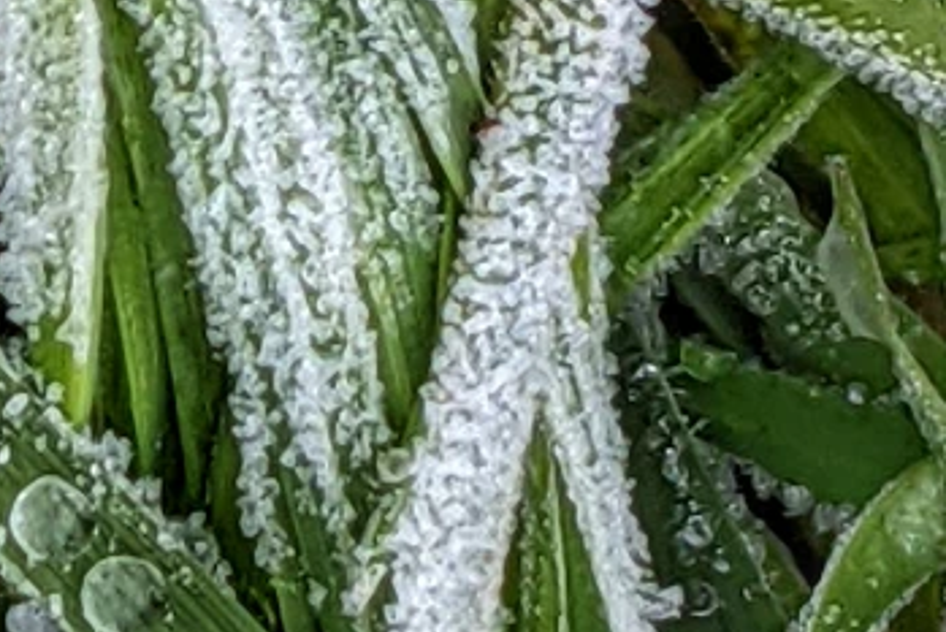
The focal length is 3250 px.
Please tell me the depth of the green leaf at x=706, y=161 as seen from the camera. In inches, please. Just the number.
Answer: 6.6
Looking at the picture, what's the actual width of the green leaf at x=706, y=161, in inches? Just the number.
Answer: 0.2
